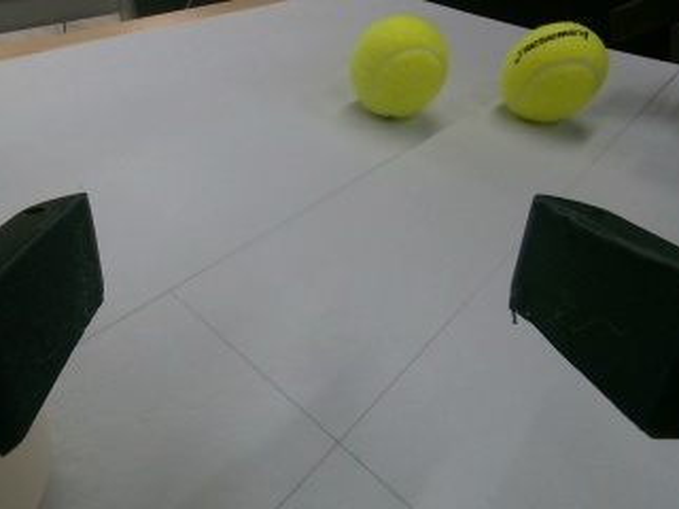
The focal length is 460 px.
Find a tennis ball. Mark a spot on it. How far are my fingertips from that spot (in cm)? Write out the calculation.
Where the fingertips would meet: at (297, 234), depth ≈ 10.8 cm
Tennis ball: at (397, 58), depth ≈ 29.1 cm
Ahead = object depth - fingertip depth = 29.1 - 10.8 = 18.3 cm
Right of the fingertips ≈ 7.1 cm
Down from the fingertips ≈ -12.0 cm
Distance = √(ahead² + right² + down²) = √(18.3² + 7.1² + (-12.0)²) = 23.0 cm
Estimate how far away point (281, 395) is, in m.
0.157
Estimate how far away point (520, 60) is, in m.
0.318
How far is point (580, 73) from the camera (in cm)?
30.0
